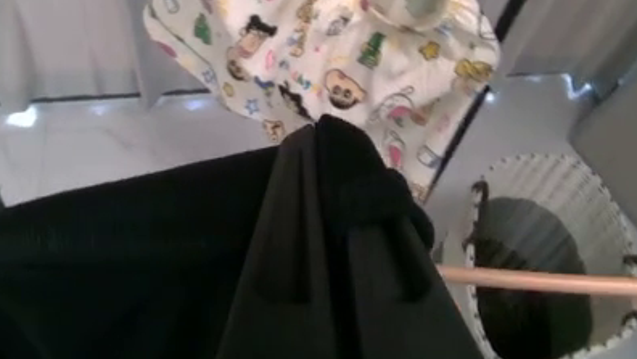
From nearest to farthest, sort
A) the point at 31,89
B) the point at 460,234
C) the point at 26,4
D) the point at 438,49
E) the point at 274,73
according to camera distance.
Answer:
the point at 438,49
the point at 274,73
the point at 460,234
the point at 26,4
the point at 31,89

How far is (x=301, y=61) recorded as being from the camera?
60.9 cm

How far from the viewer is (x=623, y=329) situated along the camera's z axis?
3.043ft

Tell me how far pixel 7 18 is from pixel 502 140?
157.5 cm

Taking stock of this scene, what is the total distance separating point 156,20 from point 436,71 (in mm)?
447

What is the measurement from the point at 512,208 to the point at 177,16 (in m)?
0.932

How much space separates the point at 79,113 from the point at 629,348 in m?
1.653

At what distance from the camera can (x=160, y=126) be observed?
155.2cm

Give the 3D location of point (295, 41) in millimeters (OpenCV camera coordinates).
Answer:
(-28, -163, 607)

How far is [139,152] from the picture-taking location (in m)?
1.489

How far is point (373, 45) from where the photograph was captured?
55.0 centimetres

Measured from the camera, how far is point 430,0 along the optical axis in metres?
0.496

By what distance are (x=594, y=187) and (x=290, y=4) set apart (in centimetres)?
87.4

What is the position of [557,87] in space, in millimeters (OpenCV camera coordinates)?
(906, -351, 2035)

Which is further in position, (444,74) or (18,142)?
(18,142)

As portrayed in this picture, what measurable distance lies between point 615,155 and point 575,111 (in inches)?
12.47

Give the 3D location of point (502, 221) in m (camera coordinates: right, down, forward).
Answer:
(0.454, 0.103, 1.334)

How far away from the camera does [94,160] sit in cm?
143.9

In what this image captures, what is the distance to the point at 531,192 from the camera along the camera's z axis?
1.264 m

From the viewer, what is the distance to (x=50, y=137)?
1.447m

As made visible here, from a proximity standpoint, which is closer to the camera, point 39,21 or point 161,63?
point 39,21

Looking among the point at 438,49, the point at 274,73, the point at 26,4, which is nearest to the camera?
the point at 438,49

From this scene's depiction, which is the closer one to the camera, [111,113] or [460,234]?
[460,234]
